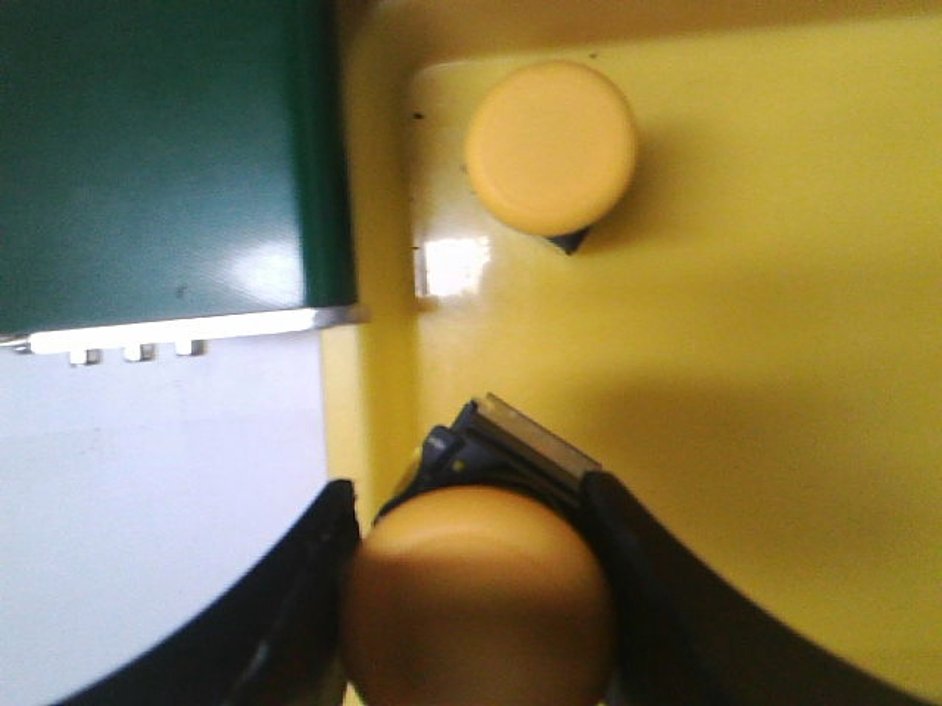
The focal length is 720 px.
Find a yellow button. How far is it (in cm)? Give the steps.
Pixel: (551, 146)
Edge pixels: (490, 210), (614, 86)
Size in the image = √((614 - 490)² + (210 - 86)²) = 175 px
Actual size ≈ 3.8 cm
Distance = focal length · actual size / size in the image = 720 · 3.8 / 175 = 15.6 cm
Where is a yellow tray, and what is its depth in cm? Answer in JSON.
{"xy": [733, 344], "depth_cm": 23.4}
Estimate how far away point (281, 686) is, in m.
0.07
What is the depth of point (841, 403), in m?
0.23
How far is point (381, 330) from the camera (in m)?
0.23
